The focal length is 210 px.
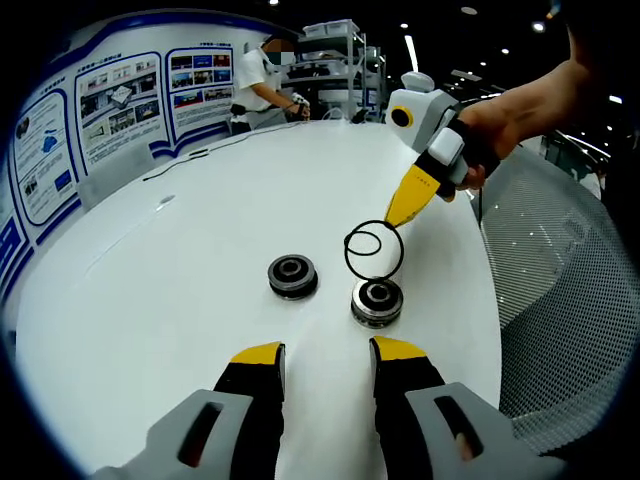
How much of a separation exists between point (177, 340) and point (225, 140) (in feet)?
3.776

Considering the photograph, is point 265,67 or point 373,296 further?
point 265,67

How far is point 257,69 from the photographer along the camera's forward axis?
1.011m

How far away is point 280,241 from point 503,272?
0.914ft

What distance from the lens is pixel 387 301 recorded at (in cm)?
15.2

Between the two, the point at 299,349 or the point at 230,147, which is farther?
the point at 230,147

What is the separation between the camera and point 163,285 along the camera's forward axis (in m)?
0.186

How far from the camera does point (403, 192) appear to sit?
0.459 ft

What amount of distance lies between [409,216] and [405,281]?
7.7 cm

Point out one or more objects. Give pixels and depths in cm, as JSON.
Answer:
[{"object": "person", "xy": [264, 85], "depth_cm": 109.2}]

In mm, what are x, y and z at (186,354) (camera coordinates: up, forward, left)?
(-89, 129, 112)

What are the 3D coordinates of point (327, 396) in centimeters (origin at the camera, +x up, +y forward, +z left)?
(-9.9, 11.3, -0.2)

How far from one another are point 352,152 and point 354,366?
573mm

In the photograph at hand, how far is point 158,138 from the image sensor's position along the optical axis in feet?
4.662

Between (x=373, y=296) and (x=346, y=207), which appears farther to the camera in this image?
(x=346, y=207)

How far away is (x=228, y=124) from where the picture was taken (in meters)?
2.127

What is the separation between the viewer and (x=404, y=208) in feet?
0.459

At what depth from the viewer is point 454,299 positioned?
0.169 meters
